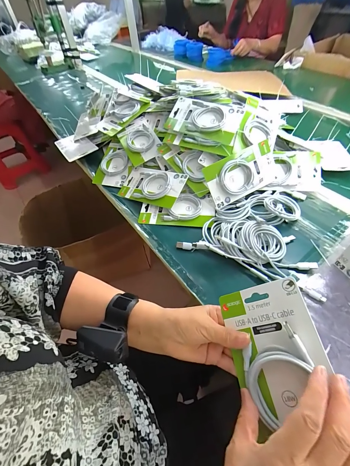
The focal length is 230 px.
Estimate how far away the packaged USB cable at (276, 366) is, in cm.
25.4
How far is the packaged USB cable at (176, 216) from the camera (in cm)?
54.3
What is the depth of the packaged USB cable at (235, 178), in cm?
53.4
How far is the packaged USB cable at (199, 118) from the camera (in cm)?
56.4
